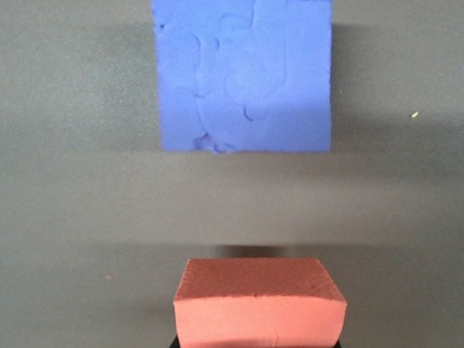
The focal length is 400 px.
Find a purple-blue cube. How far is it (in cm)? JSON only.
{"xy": [243, 42], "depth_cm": 13.6}
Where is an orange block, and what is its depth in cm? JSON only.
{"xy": [258, 319], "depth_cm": 14.2}
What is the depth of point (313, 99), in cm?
14.1
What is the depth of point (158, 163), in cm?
20.4
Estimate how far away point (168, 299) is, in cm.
22.2
